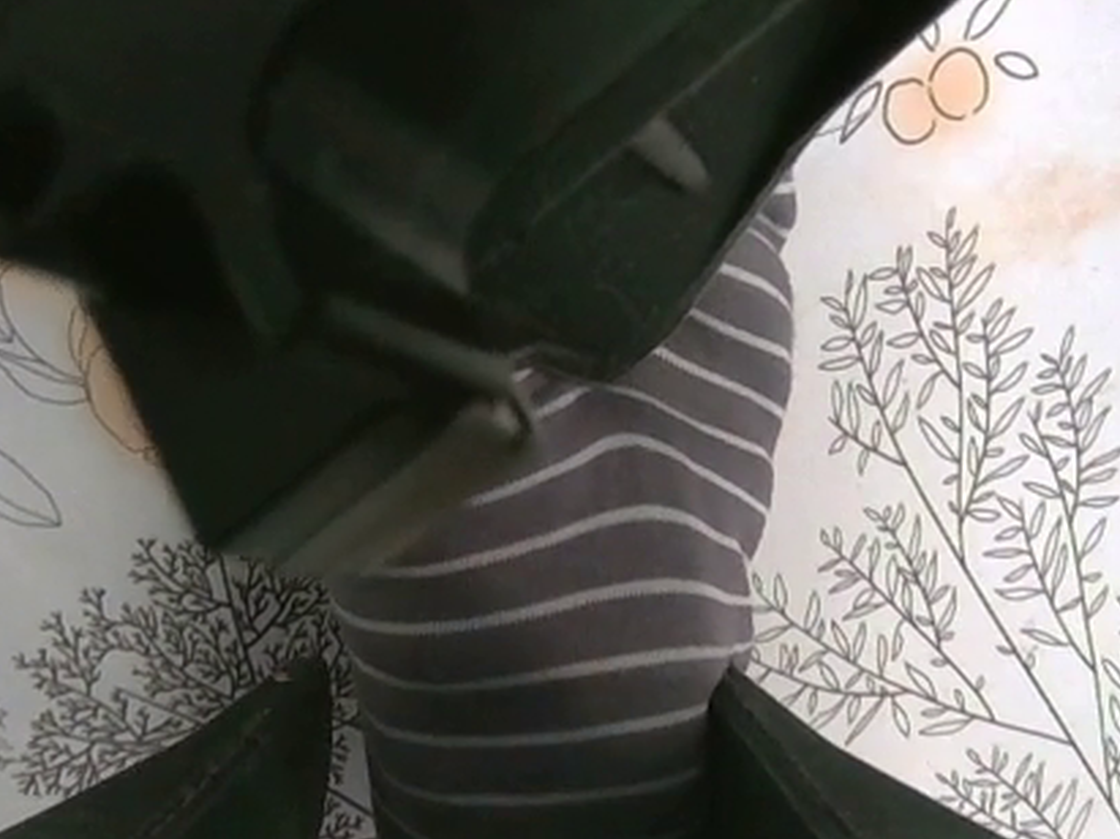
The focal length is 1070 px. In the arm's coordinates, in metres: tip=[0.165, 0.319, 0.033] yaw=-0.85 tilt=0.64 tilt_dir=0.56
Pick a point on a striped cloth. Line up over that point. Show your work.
Striped cloth: pixel (543, 649)
Where the gripper would land: (506, 683)
Error right in the image ≈ 0.001 m
Error up in the image ≈ 0.016 m
Image right, in the arm's axes = (cos(yaw), sin(yaw)) = (cos(-0.85), sin(-0.85)) = (0.660, -0.751)
Image up, in the arm's axes = (-sin(yaw), cos(yaw)) = (0.751, 0.660)
Move = error right × image right + error up × image up = 0.001 × (0.660, -0.751) + 0.016 × (0.751, 0.660) = (0.013, 0.010) m
Goal = tip + move = (0.165, 0.319) + (0.013, 0.010) = (0.178, 0.329) m
Length of the move = √(0.013² + 0.010²) = 0.016 m
Already lined up (within 0.02 m)? 0.016 < 0.02, so yes
